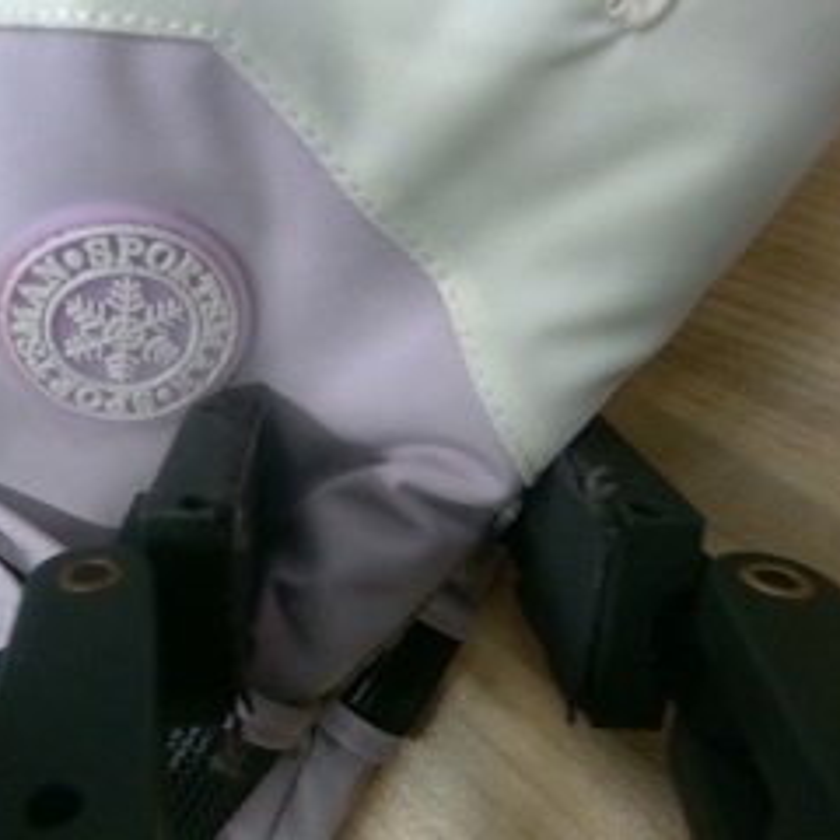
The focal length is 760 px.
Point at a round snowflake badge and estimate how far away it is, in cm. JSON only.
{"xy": [120, 316], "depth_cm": 8.8}
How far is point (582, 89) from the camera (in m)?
0.070
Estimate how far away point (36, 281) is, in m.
0.087
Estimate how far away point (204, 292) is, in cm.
8.6
